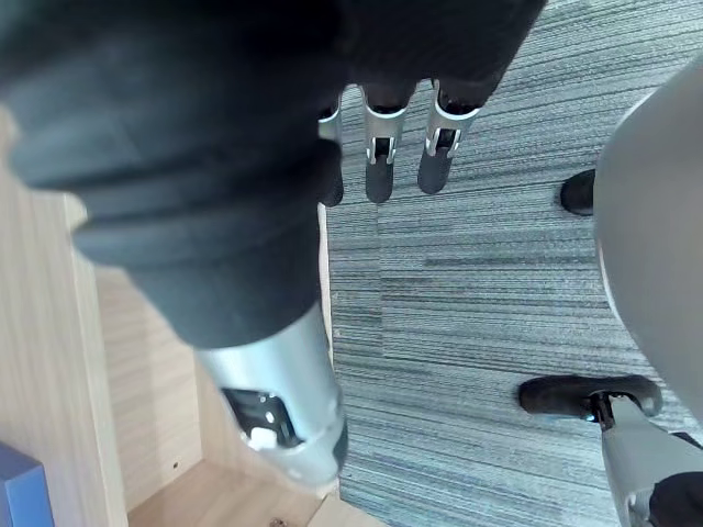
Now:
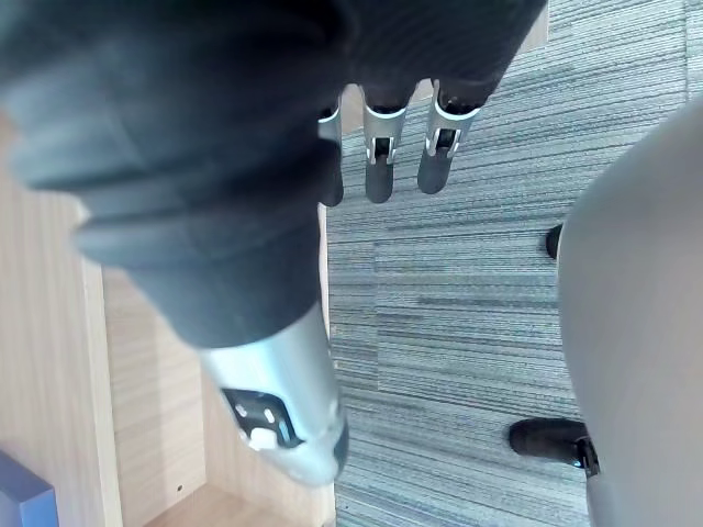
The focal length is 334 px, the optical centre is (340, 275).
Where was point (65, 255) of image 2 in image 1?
[42, 197]
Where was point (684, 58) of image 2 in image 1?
out of view
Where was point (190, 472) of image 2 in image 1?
[186, 449]
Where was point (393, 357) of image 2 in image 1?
[398, 322]
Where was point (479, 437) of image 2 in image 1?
[487, 398]
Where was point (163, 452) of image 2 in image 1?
[157, 429]
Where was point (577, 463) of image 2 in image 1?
[590, 418]
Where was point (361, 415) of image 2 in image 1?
[366, 382]
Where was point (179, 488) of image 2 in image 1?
[175, 464]
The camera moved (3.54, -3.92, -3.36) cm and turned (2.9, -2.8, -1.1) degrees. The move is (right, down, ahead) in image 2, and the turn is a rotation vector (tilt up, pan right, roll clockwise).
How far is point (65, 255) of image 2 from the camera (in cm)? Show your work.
Same point in image 1: (42, 197)
Lens distortion: small
With the camera's turn undone = (42, 197) rotated by (-2.9, 2.8, 1.1) degrees = (74, 212)
Parallax in y = 212 - 255 = -43 px
Pixels from centre = 212 - 275 = -63 px
Depth = (focal length * move down - pixels from centre * move ahead) / parallax = (334 * (-3.92) - (-63) * (-3.36)) / (-43) = (-1309.28 - 211.68) / (-43) = -1520.96 / (-43) = 35.4 cm
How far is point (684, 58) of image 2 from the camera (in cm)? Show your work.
Same point in image 1: out of view, so can't triangulate
Depth ≈ 42.9 cm
